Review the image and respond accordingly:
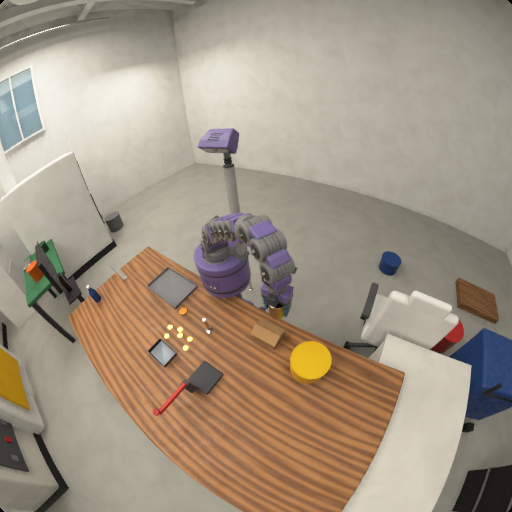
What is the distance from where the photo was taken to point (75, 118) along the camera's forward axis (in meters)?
2.79

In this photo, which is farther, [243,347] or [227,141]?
[243,347]

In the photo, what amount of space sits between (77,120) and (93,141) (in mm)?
677

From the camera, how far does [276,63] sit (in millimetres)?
3149

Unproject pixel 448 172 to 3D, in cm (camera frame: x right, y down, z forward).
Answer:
(351.0, -152.3, 262.7)

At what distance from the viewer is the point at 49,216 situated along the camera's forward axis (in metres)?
2.11

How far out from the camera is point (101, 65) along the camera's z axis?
2.56 meters

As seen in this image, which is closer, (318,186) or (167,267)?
(167,267)

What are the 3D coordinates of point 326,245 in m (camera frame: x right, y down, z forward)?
(0.990, -0.147, 2.930)

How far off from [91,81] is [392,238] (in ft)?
22.17

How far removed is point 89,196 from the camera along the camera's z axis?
260.8 cm

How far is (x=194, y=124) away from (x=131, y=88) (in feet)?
7.21

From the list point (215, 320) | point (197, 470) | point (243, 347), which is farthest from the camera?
point (215, 320)

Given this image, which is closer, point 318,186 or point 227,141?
point 227,141

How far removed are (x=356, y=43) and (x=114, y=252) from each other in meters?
5.63

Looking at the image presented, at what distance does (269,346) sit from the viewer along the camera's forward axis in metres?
1.13

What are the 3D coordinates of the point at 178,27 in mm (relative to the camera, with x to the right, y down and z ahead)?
(-2098, -6186, 3208)

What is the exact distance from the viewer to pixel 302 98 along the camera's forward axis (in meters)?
3.45

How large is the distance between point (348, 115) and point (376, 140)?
70.0 centimetres

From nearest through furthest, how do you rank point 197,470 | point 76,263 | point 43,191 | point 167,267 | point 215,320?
point 197,470 < point 215,320 < point 167,267 < point 43,191 < point 76,263

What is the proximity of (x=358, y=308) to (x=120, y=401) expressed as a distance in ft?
7.53

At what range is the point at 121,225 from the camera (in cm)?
374.8

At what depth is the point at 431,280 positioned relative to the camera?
225.9cm
